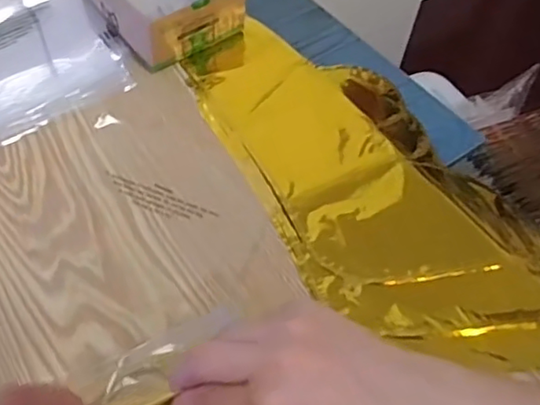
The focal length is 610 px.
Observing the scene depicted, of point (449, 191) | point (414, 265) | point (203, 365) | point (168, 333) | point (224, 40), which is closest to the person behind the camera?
point (203, 365)

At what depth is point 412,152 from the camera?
633 millimetres

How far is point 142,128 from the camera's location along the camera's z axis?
23.32 inches

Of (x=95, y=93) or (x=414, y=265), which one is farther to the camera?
(x=95, y=93)

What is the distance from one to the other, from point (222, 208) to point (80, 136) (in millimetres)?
162

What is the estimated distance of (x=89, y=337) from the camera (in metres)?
0.474

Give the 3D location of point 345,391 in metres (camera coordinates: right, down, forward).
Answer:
(0.033, 0.083, 0.291)

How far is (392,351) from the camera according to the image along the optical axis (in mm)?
317

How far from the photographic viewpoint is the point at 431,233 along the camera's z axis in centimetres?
56.3

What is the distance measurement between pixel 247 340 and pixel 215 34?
43.6 cm

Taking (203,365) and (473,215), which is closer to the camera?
(203,365)

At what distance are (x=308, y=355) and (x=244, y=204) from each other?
10.62 inches

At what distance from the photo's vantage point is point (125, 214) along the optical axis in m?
0.537

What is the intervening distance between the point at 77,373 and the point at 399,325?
24.9 cm

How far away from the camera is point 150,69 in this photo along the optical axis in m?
0.631

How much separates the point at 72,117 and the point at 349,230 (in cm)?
29.3

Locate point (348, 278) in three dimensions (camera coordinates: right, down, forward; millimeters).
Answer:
(63, 61, 524)

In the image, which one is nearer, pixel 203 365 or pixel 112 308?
pixel 203 365

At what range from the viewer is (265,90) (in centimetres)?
63.3

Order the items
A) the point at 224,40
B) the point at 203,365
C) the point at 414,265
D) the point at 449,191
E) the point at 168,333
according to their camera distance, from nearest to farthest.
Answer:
the point at 203,365 < the point at 168,333 < the point at 414,265 < the point at 449,191 < the point at 224,40

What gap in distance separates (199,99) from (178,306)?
22.7 cm

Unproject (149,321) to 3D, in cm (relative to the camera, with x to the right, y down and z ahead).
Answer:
(-9.7, 9.3, 48.7)

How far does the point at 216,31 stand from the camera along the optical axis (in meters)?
0.649
